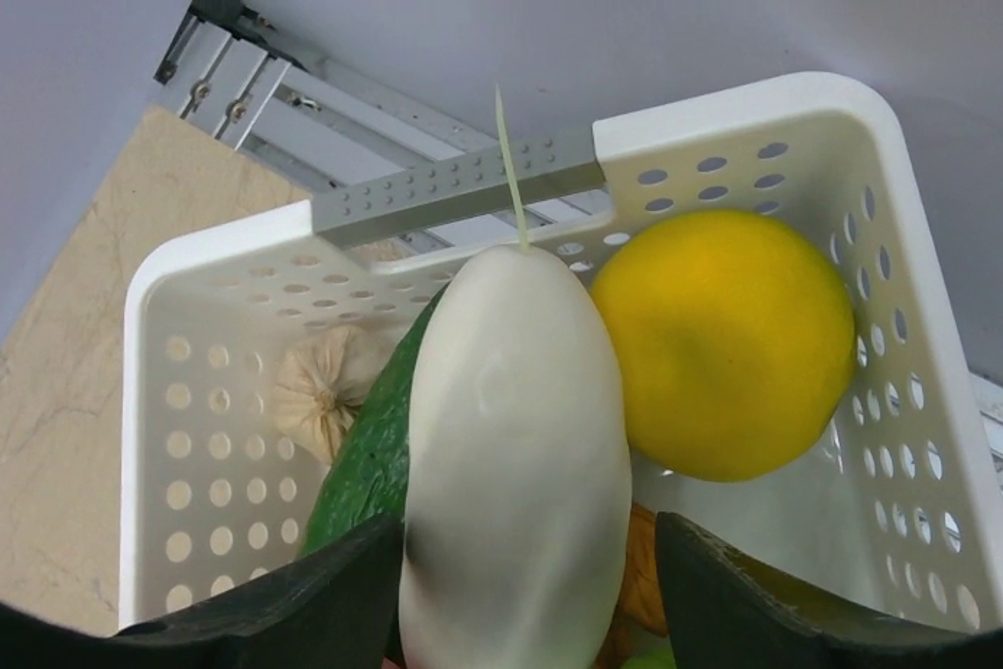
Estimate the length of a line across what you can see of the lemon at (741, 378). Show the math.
Actual size ≈ 7.0 cm
Opposite edges: (698, 212), (765, 471)
Size in the image = √((765 − 698)² + (471 − 212)²) = 268 px
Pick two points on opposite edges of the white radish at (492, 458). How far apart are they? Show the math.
Actual size ≈ 5.1 cm
Opposite edges: (411, 454), (629, 466)
Size in the image = √((629 − 411)² + (466 − 454)²) = 218 px
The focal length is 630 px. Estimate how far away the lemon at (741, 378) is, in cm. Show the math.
Depth = focal length × actual size / size in the image = 630 × 7.0 / 268 = 16.5 cm
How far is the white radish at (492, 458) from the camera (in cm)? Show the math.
Depth = focal length × actual size / size in the image = 630 × 5.1 / 218 = 14.7 cm
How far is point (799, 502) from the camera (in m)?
0.199
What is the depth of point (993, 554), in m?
0.116
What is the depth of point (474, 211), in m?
0.169
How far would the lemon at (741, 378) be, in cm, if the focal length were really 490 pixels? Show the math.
Depth = focal length × actual size / size in the image = 490 × 7.0 / 268 = 12.8 cm
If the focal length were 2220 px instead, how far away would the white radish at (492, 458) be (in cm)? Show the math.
Depth = focal length × actual size / size in the image = 2220 × 5.1 / 218 = 51.9 cm
